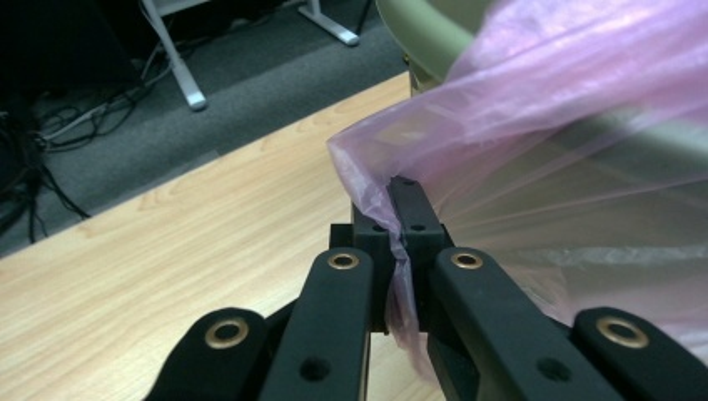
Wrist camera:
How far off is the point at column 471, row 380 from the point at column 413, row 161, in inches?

About 2.5 inches.

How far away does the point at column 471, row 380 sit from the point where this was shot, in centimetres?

About 6.7 centimetres.

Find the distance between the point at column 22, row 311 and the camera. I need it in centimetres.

About 26.5 centimetres.

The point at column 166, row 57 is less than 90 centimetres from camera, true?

No.

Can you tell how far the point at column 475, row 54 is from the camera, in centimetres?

About 12.7 centimetres.

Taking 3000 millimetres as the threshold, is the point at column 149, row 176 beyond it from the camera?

No.

